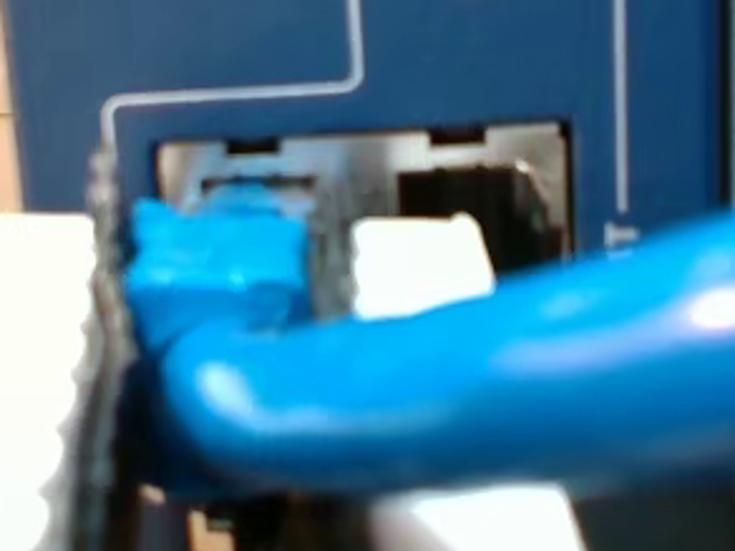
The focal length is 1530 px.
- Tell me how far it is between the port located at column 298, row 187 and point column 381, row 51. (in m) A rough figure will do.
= 0.01
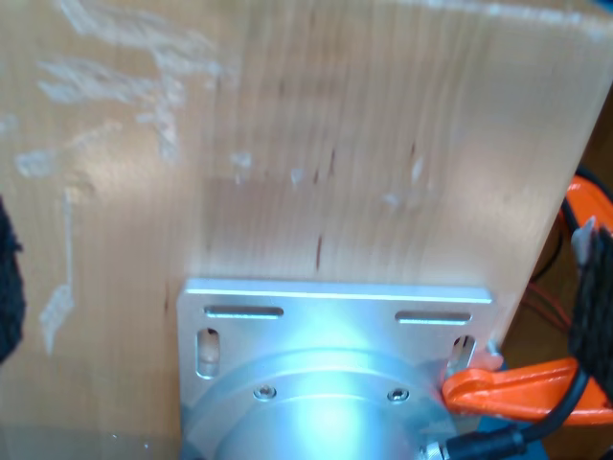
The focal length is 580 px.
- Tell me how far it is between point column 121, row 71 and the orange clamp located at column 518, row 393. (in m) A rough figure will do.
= 0.20
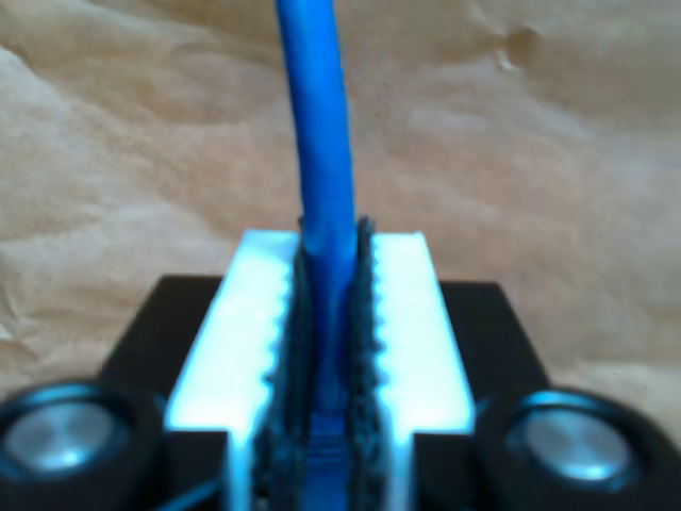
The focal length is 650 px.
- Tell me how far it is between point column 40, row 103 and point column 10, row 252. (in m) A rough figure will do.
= 0.07
